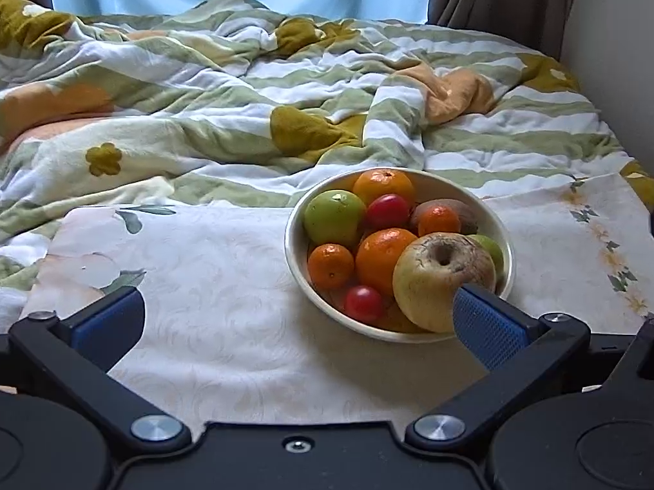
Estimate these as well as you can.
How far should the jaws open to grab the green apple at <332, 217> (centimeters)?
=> 5
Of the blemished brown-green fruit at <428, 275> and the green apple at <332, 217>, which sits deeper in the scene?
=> green apple
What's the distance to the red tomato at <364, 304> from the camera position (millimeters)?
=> 340
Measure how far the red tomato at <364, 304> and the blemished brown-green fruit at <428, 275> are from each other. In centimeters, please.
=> 6
